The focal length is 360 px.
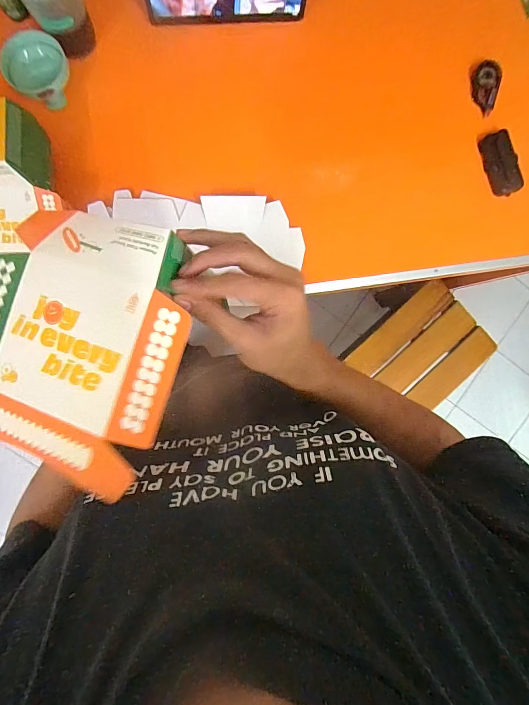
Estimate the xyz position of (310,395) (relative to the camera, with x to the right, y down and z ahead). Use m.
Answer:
(0.042, 0.039, 0.330)

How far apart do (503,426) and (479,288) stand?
0.630 m

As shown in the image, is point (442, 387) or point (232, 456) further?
point (442, 387)

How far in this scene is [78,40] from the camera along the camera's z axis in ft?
1.846

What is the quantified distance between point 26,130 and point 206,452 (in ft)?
1.755

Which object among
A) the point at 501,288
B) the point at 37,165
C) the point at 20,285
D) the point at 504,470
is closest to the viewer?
the point at 20,285

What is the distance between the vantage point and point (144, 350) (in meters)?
0.242

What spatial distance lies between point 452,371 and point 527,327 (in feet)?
2.641

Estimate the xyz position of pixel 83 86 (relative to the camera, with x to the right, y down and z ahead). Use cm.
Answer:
(-29.9, -43.8, 59.7)

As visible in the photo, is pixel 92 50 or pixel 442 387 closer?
pixel 92 50

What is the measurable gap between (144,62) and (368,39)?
1.610 feet

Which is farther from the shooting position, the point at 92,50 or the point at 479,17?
the point at 479,17

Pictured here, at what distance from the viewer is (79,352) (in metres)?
0.254

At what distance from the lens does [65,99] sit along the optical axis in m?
0.590

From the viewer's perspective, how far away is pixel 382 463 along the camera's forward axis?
250mm

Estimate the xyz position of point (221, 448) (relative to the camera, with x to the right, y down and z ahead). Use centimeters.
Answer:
(-3.5, 7.8, 29.6)

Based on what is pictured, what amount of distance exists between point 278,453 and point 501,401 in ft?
5.491

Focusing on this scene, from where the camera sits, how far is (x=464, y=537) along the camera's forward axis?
8.28 inches

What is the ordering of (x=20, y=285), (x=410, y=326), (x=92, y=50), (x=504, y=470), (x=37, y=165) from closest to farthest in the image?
(x=20, y=285)
(x=504, y=470)
(x=37, y=165)
(x=92, y=50)
(x=410, y=326)

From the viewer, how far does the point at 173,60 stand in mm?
672

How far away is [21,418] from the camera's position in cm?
26.3

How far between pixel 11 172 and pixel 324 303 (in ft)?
4.125

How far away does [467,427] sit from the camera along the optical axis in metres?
1.607
